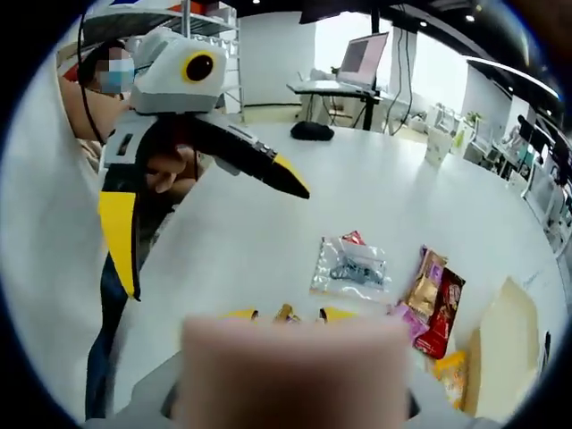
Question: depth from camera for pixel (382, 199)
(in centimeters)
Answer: About 24.8 cm from the camera.

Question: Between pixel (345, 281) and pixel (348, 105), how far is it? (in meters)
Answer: About 3.703 m.

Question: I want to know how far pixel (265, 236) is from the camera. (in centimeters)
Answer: Pixel (265, 236) sits about 20.3 cm away.

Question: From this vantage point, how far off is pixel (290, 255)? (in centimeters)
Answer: The depth is 18.6 cm.

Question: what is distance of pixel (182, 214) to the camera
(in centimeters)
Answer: 22.9 cm or so.

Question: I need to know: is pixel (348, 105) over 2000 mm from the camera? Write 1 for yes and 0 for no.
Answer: 1

